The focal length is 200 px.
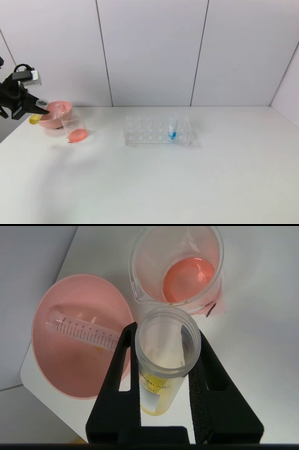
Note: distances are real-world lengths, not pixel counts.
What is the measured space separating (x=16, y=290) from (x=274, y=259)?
0.343 metres

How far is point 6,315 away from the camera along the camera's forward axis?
29.0 centimetres

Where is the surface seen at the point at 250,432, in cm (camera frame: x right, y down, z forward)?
(3.2, 3.0, 6.4)

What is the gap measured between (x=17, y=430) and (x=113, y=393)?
512 millimetres

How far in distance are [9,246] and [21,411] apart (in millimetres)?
354

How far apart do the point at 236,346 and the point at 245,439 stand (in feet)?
0.665

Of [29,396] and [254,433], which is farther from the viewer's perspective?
[29,396]

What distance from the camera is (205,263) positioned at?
0.257 metres

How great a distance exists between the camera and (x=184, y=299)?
0.267 meters

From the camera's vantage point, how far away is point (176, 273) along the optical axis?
0.885ft

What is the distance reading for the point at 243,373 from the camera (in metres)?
0.250

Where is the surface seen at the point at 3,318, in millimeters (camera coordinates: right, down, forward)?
(-216, -29, 288)

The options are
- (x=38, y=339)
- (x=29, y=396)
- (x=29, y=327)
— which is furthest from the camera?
(x=29, y=396)

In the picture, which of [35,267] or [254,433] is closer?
[254,433]

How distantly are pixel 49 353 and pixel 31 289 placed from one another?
0.113 meters

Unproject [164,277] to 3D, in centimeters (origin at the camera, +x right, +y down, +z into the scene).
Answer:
(1.9, -8.2, 27.3)

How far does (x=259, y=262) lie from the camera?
0.240 m

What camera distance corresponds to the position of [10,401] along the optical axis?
38.6cm

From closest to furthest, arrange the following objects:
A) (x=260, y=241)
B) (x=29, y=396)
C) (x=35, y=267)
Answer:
(x=260, y=241)
(x=35, y=267)
(x=29, y=396)

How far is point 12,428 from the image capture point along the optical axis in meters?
0.436

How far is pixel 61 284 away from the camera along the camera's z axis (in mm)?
243

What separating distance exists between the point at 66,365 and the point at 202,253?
23.6cm

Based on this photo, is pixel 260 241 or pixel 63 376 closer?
pixel 260 241
